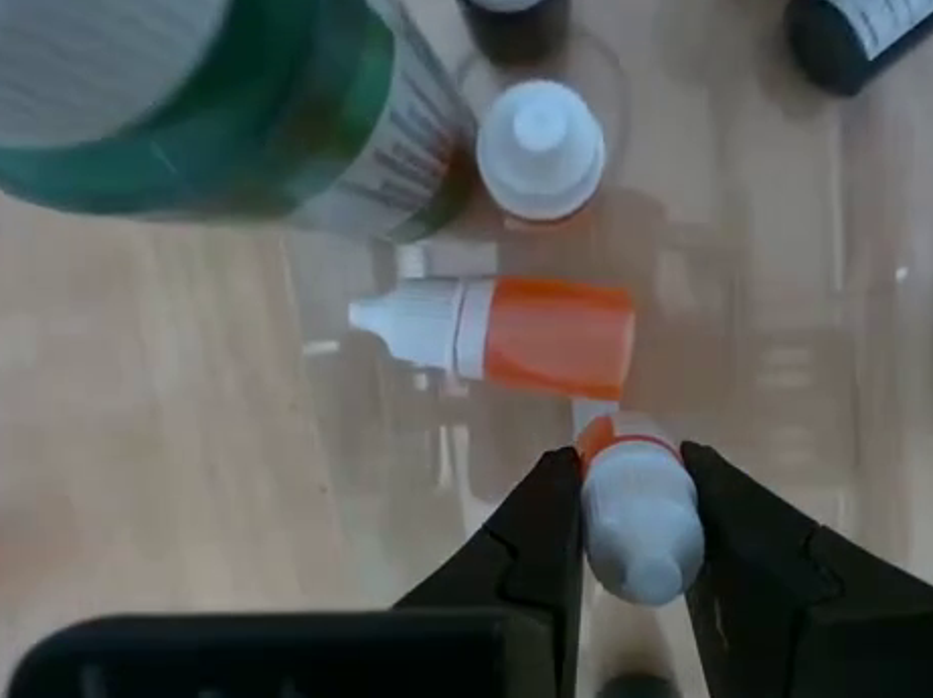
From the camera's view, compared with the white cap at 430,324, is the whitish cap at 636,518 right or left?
right
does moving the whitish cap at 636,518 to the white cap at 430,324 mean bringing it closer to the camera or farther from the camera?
farther
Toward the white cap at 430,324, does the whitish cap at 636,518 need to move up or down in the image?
up
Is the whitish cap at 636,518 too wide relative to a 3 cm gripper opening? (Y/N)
N
